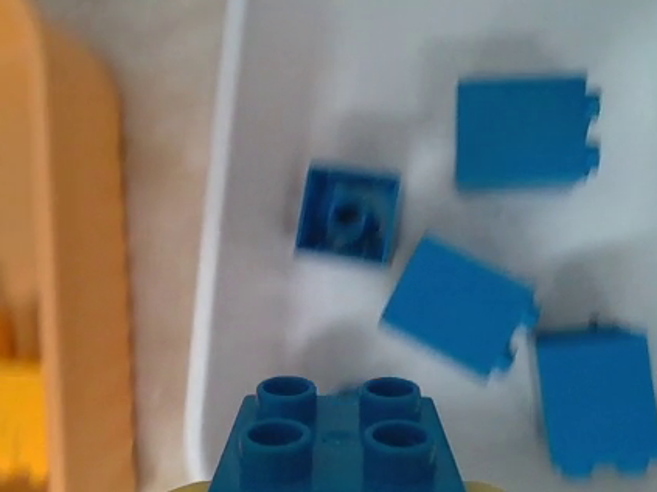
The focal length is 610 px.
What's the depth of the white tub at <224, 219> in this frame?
Roughly 6.9 inches
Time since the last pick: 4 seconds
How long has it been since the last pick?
4 seconds
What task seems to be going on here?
Sorting or picking up toy bricks
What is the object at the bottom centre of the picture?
It is a blue toy brick with studs on top.
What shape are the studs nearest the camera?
They are round, like short hollow cylinders.
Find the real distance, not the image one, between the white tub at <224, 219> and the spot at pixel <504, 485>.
Roughly 5.4 inches
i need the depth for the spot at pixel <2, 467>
Roughly 8.8 inches
